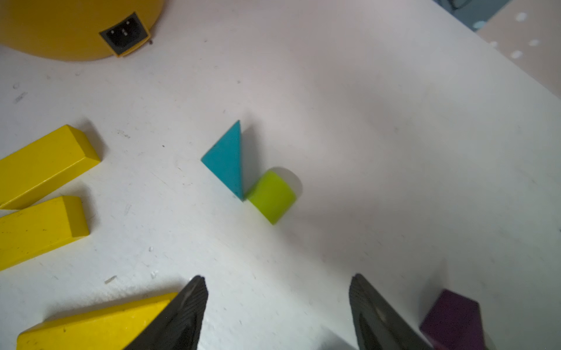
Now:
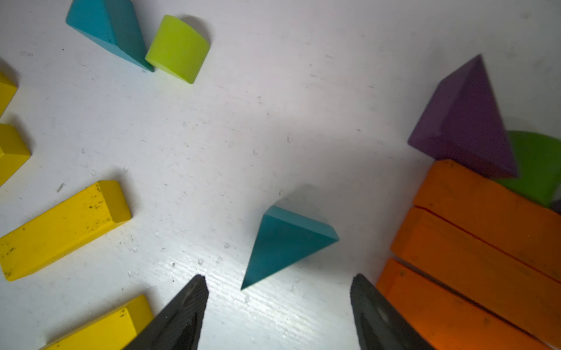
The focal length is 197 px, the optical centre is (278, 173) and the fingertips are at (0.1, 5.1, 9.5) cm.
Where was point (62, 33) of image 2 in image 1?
[168, 130]
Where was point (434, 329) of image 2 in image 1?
out of view
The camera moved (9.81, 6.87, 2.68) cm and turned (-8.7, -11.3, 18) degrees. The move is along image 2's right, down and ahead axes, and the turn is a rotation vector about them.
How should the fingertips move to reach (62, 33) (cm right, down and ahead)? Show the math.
Match in image 1: (168, 130)
Lens distortion: small
Without the rotation = (168, 130) rotated by (8.7, 11.3, -18) degrees = (200, 132)
Parallax in x = 200 − 62 = 138 px
Pixels from centre = 200 − 278 = -78 px
Depth = (focal length × move right − pixels from centre × move ahead) / parallax = (197 × 9.81 − (-78) × 2.68) / 138 = (1932.57 − (-209.04)) / 138 = 2141.61 / 138 = 15.5 cm
Right of the camera ≈ -17.1 cm
Down from the camera ≈ -10.4 cm
Offset = (right, down, depth) − fingertips = (-17.1, -10.4, 15.5) − (0.1, 5.1, 9.5) = (-17.2, -15.5, 6.0) cm
Would the fingertips close on that exact spot? no
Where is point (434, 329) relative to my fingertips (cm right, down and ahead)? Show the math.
Match in image 1: out of view, so can't triangulate
Estimated depth ≈ 10.6 cm
Right of the camera ≈ 8.5 cm
Down from the camera ≈ 7.9 cm
Offset = (right, down, depth) − fingertips = (8.5, 7.9, 10.6) − (0.1, 5.1, 9.5) = (8.4, 2.8, 1.1) cm
Would the fingertips close on that exact spot? no
